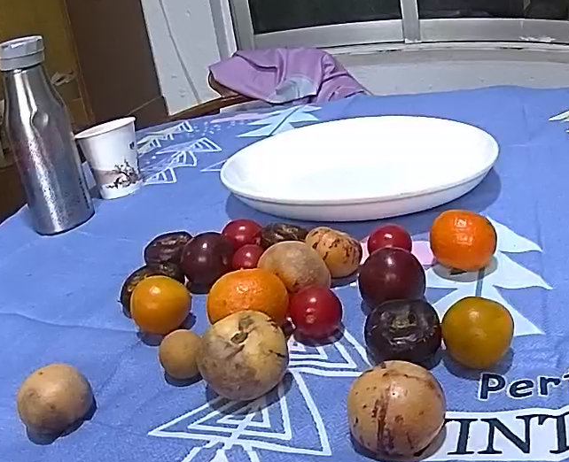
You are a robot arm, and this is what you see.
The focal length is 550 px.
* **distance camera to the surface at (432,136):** 56 cm
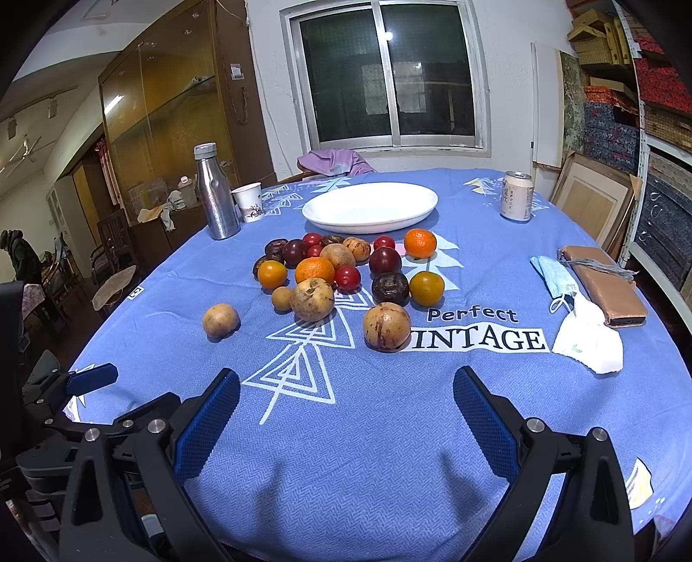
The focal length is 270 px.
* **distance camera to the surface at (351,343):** 25 cm
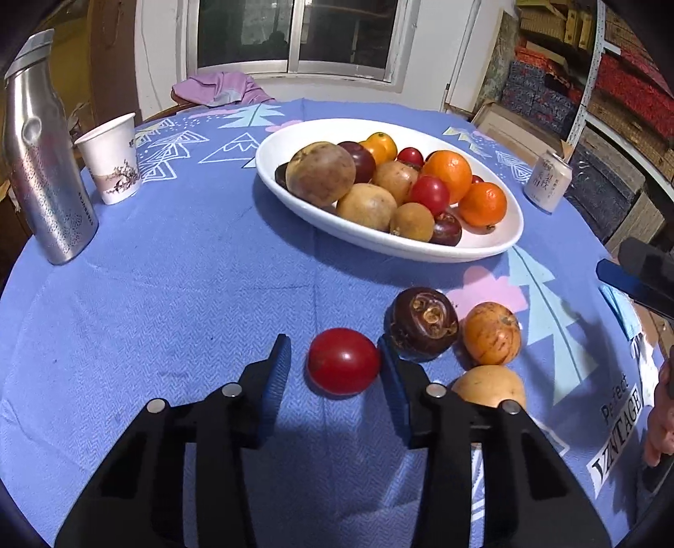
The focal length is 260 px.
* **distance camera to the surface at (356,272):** 17 cm
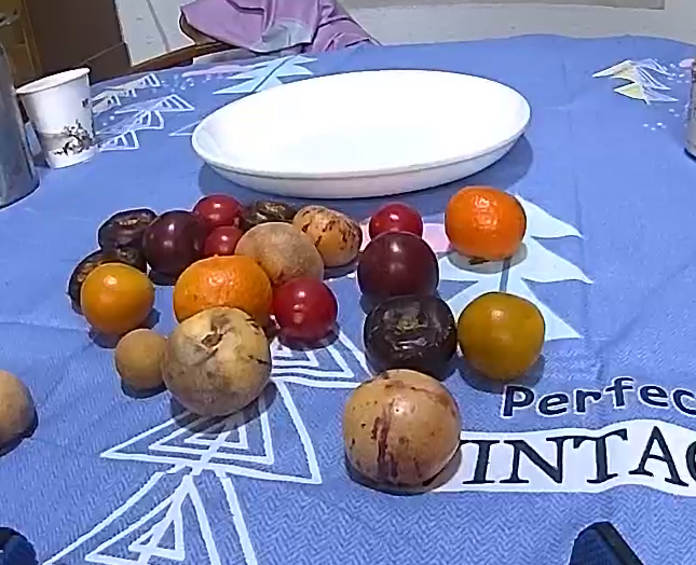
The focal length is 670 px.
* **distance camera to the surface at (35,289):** 39 cm
